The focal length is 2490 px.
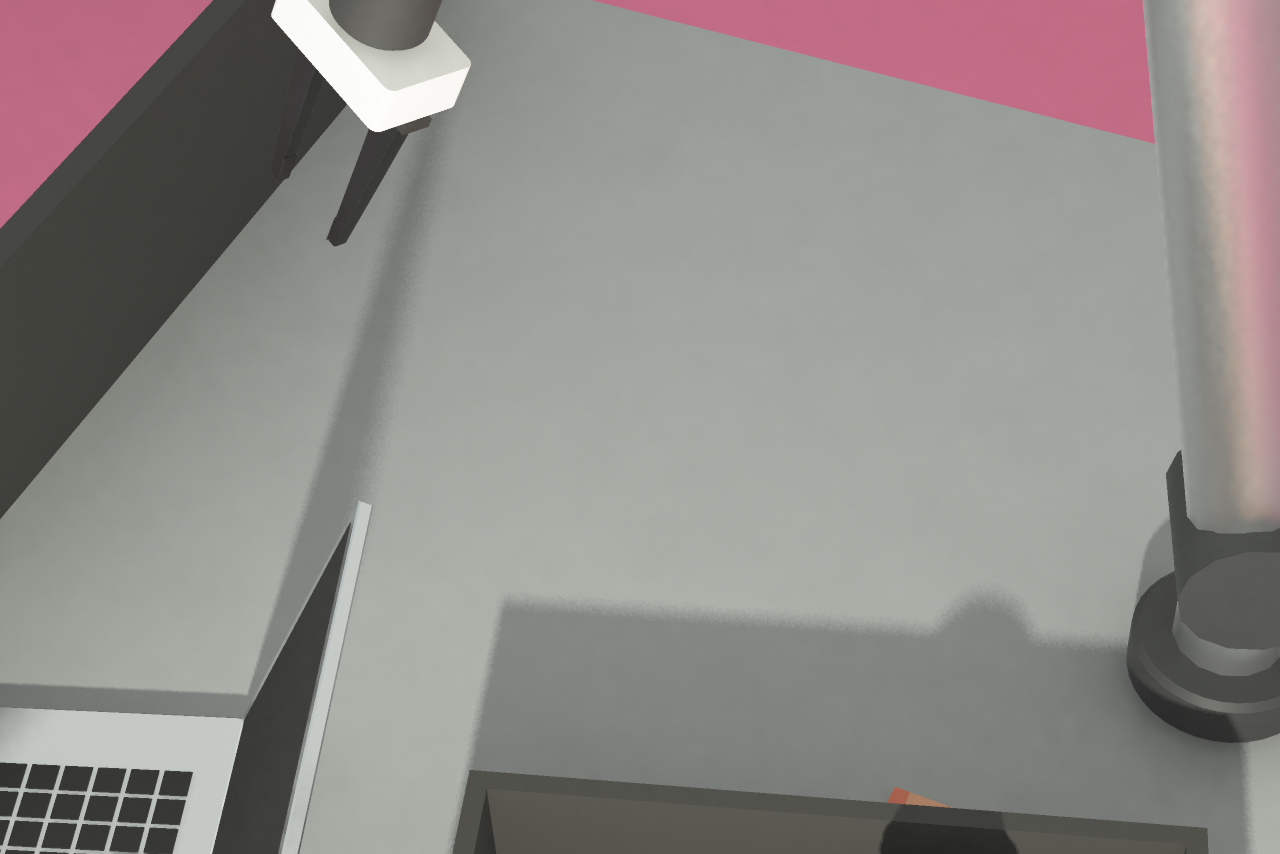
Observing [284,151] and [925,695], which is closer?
[284,151]

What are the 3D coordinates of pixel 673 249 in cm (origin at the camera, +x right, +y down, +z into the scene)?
(2.3, -12.0, 168.5)

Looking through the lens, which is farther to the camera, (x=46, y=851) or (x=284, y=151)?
(x=46, y=851)

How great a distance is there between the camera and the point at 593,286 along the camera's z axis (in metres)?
1.66

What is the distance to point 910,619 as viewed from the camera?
4.784 feet

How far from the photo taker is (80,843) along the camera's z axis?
135.8cm

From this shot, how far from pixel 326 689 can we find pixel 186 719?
0.836 feet

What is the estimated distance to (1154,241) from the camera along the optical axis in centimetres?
167.2

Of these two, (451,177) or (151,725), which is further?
(451,177)

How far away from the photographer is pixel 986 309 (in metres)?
1.63

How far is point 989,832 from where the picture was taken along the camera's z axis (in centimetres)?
126.7

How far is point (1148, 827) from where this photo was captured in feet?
4.14

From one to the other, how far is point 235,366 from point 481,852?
0.46 metres

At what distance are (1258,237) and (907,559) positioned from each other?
404 millimetres

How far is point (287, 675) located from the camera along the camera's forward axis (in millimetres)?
1296

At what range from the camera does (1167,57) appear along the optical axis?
1.08 metres

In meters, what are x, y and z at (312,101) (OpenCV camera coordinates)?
(-0.156, -0.155, 1.185)

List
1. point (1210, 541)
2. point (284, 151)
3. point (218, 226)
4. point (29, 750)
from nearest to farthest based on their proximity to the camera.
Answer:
point (284, 151) < point (1210, 541) < point (29, 750) < point (218, 226)

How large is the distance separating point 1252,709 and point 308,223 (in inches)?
28.74

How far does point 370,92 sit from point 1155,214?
29.53 inches

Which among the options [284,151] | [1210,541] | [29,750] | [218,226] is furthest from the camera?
[218,226]

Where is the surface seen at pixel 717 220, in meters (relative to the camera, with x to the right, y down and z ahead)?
(0.053, -0.142, 1.704)

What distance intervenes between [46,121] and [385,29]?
2.31m
